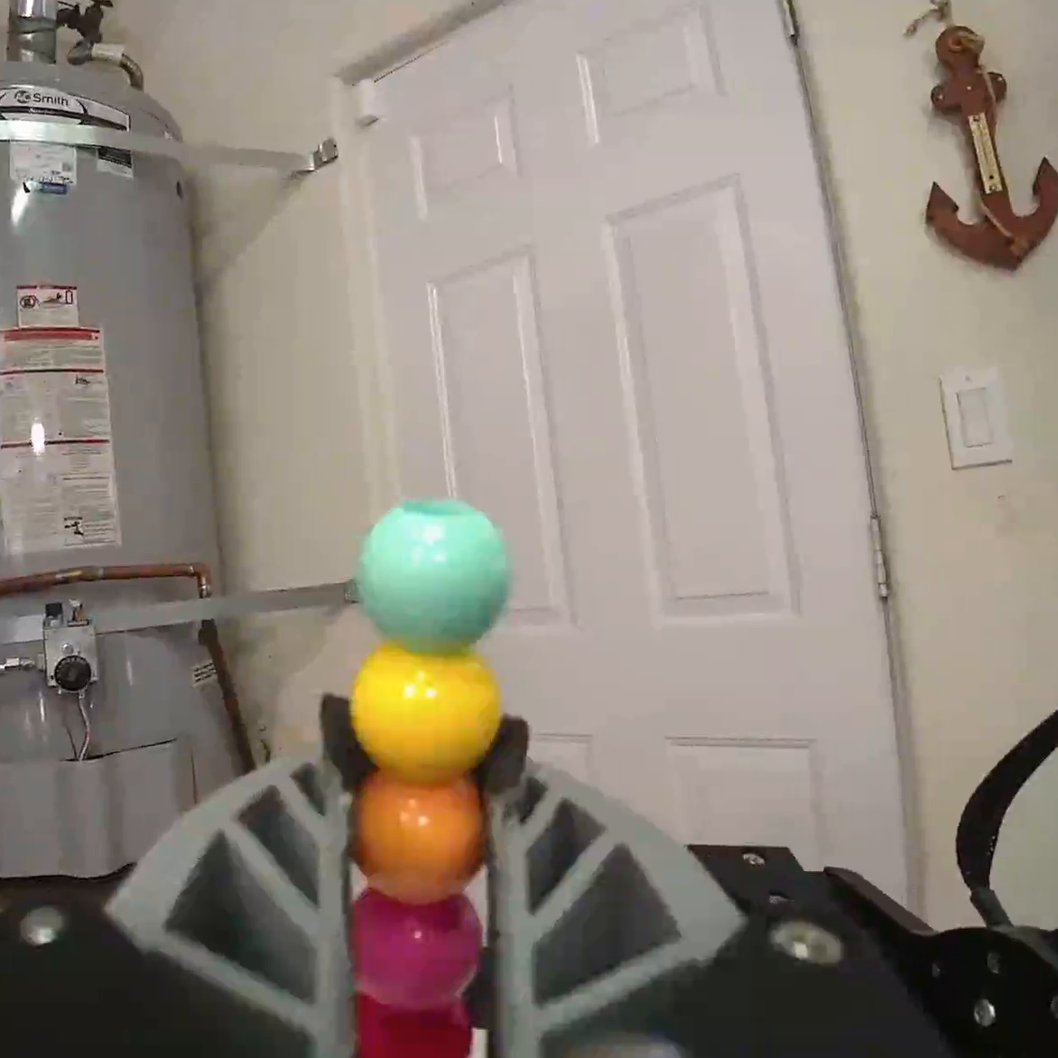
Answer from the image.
In reality, the yellow bead near (429, 714) is 1.6 cm wide.
Along the camera's viewing axis, the yellow bead near (429, 714) is 9.2 cm out.
The actual distance between the yellow bead near (429, 714) and the orange bead near (412, 838) is close to 1.6 cm.
